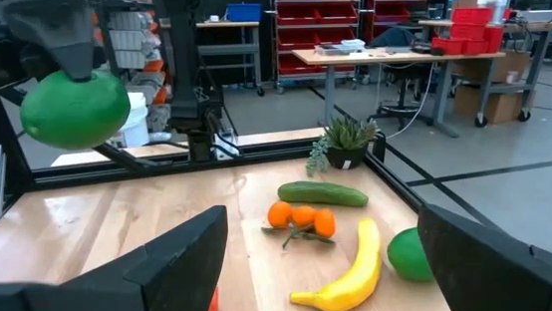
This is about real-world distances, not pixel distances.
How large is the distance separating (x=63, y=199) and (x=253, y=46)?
3844 millimetres

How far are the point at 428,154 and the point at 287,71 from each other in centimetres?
244.5

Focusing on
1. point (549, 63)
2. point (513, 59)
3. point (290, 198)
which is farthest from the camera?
point (549, 63)

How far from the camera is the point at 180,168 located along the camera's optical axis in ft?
2.36

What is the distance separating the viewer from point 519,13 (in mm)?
2955

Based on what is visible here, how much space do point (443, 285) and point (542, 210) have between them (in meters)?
2.42

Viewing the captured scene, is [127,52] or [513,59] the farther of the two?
[513,59]

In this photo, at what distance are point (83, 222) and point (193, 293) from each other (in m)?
0.59

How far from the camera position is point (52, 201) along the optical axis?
634mm

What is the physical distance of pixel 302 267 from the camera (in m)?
0.45

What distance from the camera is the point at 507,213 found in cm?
187.7

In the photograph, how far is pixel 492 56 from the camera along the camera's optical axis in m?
2.66

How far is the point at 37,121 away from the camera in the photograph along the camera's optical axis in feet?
0.83

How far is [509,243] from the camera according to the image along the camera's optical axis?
0.07 m

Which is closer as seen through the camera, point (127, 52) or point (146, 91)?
point (127, 52)

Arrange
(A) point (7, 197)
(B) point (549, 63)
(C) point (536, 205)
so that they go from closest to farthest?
(A) point (7, 197) < (C) point (536, 205) < (B) point (549, 63)

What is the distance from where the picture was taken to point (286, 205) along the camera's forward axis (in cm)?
52.2

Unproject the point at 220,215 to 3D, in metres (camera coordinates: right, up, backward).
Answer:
(-0.017, -0.018, -0.098)

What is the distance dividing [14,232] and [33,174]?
0.17m

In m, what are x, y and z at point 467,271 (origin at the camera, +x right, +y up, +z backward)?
(0.048, -0.029, -0.077)

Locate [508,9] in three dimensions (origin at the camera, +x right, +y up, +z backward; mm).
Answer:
(2230, 1400, -2970)

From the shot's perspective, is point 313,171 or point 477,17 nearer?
point 313,171

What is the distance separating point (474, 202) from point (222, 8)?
3602 mm
